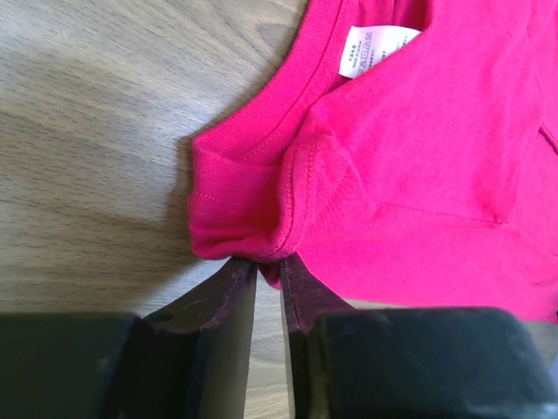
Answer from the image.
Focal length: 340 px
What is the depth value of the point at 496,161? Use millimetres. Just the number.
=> 261
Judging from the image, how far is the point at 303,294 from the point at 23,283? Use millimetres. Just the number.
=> 95
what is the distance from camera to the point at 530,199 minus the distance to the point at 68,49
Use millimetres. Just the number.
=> 240
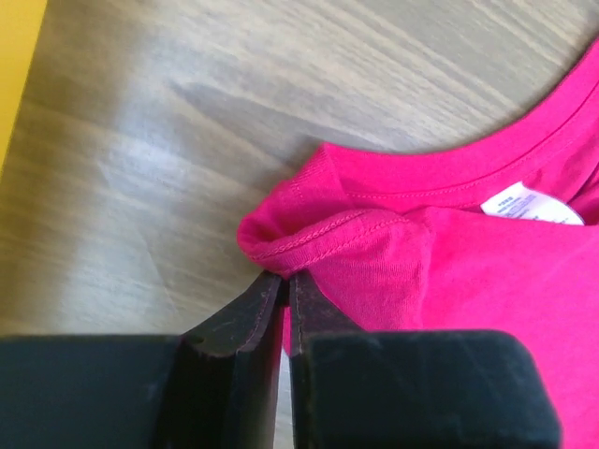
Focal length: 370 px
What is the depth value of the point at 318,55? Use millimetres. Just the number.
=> 140
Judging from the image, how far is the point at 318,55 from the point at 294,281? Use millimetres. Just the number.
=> 86
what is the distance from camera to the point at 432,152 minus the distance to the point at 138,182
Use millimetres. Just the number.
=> 21
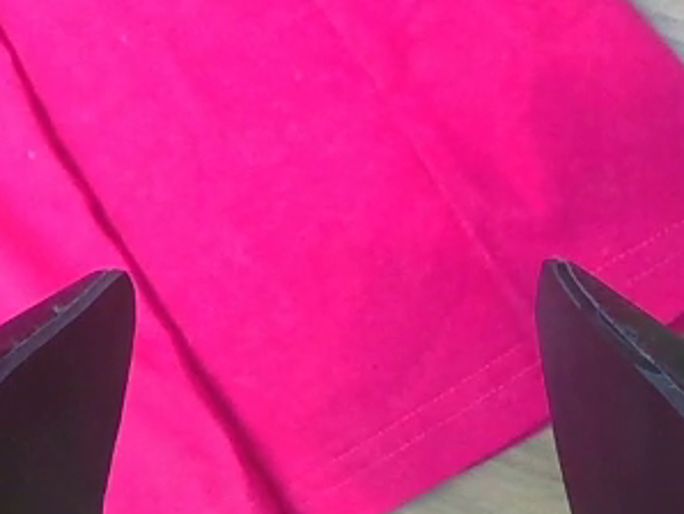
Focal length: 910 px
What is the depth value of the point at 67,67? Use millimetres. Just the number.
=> 306
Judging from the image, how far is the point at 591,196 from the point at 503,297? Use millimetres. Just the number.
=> 38
